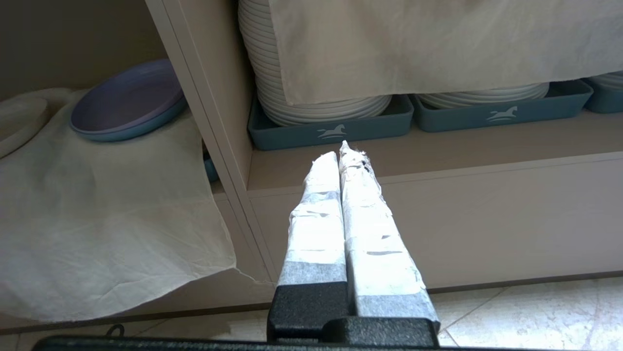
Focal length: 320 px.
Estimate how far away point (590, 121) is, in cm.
48.4
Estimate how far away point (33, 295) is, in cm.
47.8
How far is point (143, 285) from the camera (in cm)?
48.6
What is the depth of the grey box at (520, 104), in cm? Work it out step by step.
Physical span ≈ 26.5 cm
Edge pixels: (414, 114), (588, 98)
Span in the image = sqrt((588 - 414)^2 + (114 - 98)^2) = 175 px
Distance = focal length * physical span / span in the image = 320 * 26.5 / 175 = 48.5 cm
